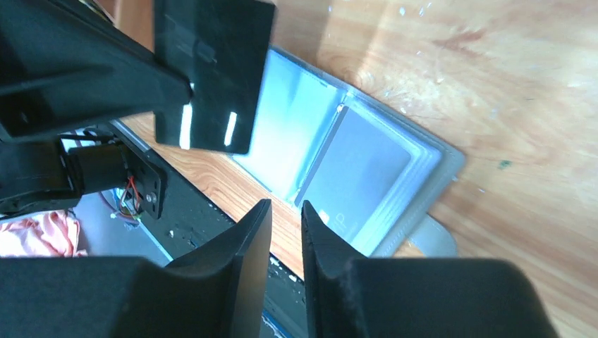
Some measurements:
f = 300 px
Prompt: An arm moving in from the image's left side grabs the first object it reaches horizontally. Which is it, the dark card near (212, 70) or the pale card near (359, 165)?
Response: The dark card

Prompt: Putting the dark card near (212, 70) and the pale card near (359, 165) in a lunchbox without changing their sideways order in the image, on which side does the dark card near (212, 70) end up: left or right?
Response: Left

